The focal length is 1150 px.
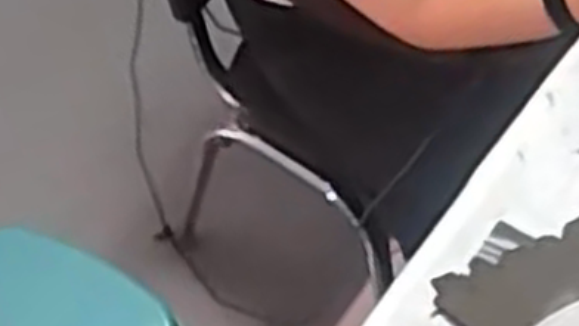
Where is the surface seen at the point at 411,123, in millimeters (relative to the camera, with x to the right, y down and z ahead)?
(134, -44, 1265)

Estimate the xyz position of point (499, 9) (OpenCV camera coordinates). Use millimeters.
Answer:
(203, -148, 1104)

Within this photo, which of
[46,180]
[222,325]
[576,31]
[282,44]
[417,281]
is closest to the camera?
[417,281]

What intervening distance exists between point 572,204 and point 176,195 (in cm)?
90.8

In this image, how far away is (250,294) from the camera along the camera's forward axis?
175.2 centimetres

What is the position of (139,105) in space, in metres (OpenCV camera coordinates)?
(-0.243, -0.093, 1.894)

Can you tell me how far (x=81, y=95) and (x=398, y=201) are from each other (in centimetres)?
80.4

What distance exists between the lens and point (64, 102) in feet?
6.399

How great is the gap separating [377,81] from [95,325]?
1.329 ft

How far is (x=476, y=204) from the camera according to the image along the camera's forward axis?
965 mm

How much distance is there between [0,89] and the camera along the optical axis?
199.9cm

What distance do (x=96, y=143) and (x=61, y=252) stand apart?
631 millimetres

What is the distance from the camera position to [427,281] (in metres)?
0.936

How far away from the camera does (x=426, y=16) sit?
1.129 metres

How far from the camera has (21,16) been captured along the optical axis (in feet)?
6.674

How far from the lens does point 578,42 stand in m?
1.071

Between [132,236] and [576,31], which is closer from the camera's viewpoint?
[576,31]

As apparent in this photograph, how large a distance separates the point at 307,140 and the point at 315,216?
34.8 cm

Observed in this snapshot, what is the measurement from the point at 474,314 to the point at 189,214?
886mm

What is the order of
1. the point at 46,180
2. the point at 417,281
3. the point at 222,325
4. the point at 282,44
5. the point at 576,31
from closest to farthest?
the point at 417,281
the point at 576,31
the point at 282,44
the point at 222,325
the point at 46,180

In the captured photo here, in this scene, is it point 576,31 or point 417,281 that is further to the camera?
point 576,31

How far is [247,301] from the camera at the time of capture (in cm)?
175.1

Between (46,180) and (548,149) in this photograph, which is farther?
(46,180)
